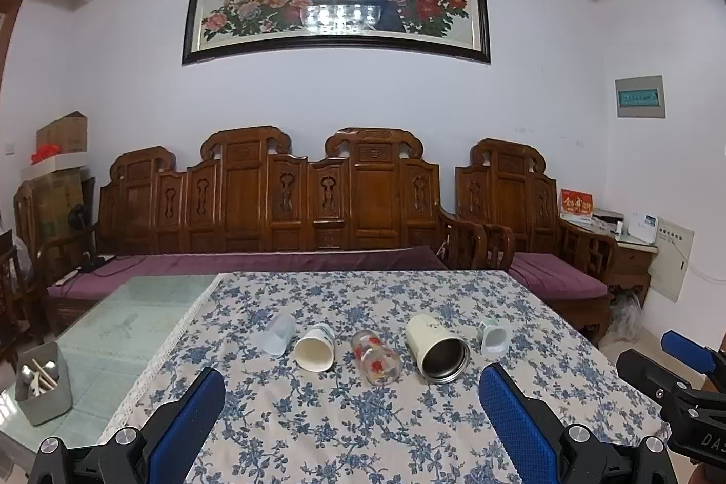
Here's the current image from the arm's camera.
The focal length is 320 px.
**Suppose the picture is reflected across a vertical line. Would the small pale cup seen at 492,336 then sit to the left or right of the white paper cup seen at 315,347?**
left

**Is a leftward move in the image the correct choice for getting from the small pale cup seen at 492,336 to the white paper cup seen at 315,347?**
yes

